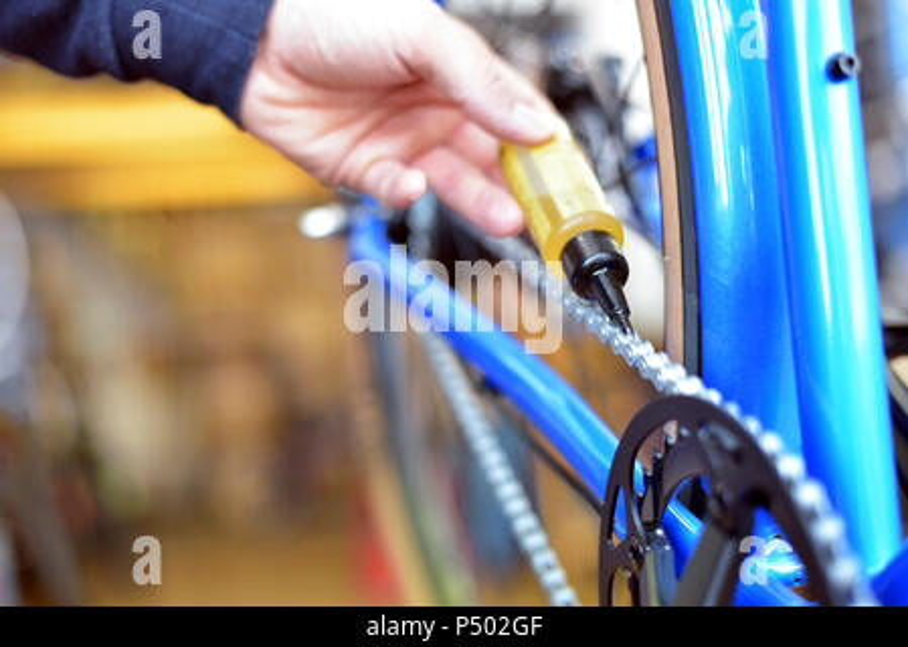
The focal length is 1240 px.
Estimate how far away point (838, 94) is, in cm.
40.4
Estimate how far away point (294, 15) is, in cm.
58.0
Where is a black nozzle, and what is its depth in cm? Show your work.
Pixel: (599, 273)
Edges: (579, 235), (629, 332)
Size in pixels = √((629 − 579)² + (332 − 235)²) = 109 px
Physical size ≈ 4.0 cm
Depth = focal length × physical size ÷ size in pixels = 1240 × 4.0 ÷ 109 = 45.5 cm
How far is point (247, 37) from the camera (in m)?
0.571
